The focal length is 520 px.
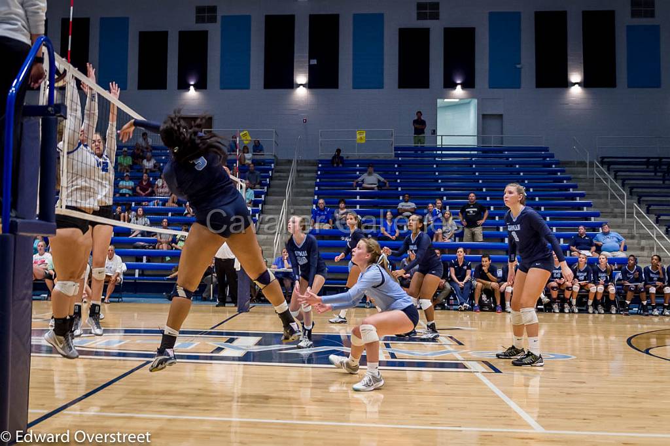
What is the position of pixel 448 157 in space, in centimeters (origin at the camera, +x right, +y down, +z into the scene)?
(407, -236, 1869)

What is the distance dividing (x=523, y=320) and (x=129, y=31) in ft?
66.2

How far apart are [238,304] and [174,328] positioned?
658cm

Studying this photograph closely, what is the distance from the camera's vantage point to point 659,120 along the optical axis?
19359 millimetres

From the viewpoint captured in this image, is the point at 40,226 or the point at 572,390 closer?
the point at 40,226

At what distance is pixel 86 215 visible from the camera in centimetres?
494

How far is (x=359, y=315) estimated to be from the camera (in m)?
10.1

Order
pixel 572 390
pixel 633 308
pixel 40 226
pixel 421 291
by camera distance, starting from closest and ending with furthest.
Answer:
pixel 40 226 → pixel 572 390 → pixel 421 291 → pixel 633 308

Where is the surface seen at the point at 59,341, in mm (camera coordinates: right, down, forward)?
(-2416, 1037, 4578)

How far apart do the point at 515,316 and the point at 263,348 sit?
9.44ft

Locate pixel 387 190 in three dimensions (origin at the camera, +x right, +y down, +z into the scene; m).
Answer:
(1.67, -1.04, 16.73)

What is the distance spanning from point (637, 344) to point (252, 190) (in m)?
11.4

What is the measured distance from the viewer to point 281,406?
3723 mm

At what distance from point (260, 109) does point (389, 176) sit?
244 inches

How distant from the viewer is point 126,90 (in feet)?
68.1

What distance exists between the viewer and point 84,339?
20.6ft

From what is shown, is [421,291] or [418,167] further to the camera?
[418,167]

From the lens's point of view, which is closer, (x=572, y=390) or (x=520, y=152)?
(x=572, y=390)

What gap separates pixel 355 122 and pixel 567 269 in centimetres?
1554

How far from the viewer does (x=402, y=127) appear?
66.0 ft

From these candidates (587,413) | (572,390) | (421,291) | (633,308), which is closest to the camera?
(587,413)

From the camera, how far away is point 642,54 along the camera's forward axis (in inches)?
762

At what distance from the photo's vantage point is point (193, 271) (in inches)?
160
